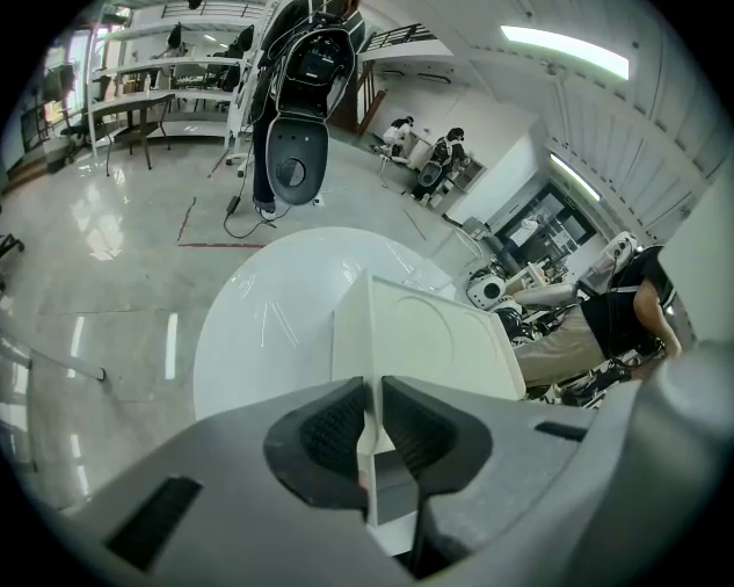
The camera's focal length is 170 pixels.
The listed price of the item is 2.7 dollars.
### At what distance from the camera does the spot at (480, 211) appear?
129.2 inches

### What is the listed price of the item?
The listed price of the item is 2.7 dollars.

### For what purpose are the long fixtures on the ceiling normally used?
Lighting the room

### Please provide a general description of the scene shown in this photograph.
The photograph is a wide-angle view over a gripper whose dark-tipped jaws are close to a pale, box-like object on a round white table. Beyond the table is a bright indoor workspace with a glossy floor, shelving, desks and ceiling lights. Several people and pieces of equipment are visible in the background.

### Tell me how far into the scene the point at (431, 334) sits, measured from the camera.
6.5 inches

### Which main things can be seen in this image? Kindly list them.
Gripper jaws, round table, pale box-like object, people, shelves, desks, ceiling lights

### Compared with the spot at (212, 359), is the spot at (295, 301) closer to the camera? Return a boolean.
false

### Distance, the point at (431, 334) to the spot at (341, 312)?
3.7 inches

